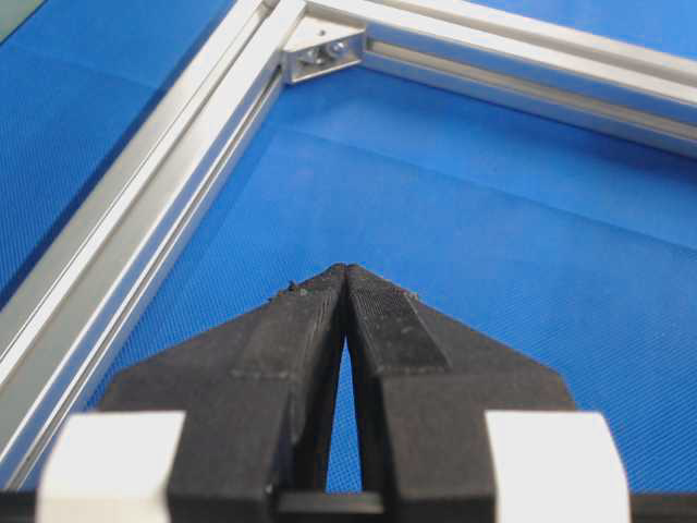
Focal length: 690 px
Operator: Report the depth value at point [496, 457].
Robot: I'd estimate 6.4 centimeters.
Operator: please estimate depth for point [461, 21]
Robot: It's about 29.1 centimeters away.
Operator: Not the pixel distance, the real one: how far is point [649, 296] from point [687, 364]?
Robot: Just about 2.8 centimeters.
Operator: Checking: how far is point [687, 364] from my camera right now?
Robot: About 23.8 centimeters from the camera.
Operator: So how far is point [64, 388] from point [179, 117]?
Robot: It's about 10.7 centimeters.
